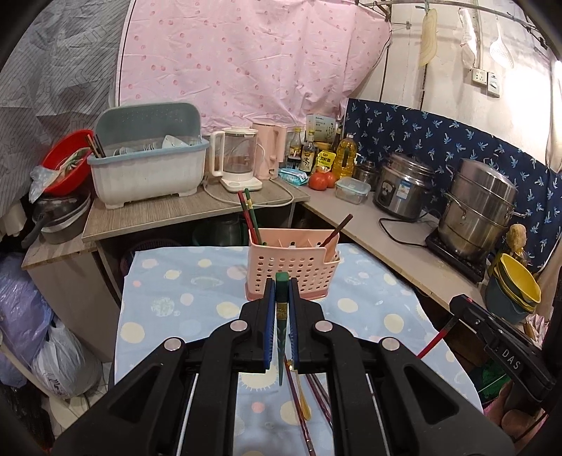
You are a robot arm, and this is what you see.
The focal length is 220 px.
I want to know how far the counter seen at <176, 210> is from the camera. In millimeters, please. Roughly 587 millimeters from the viewpoint.
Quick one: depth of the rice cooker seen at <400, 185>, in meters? It's roughly 0.775 meters from the lens.
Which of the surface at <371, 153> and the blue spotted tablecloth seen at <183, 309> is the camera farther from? It's the surface at <371, 153>.
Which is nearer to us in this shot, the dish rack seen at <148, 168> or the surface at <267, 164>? Going with the dish rack seen at <148, 168>.
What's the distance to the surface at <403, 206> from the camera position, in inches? Estimated at 31.7 inches.
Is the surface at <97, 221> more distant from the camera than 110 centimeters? No.
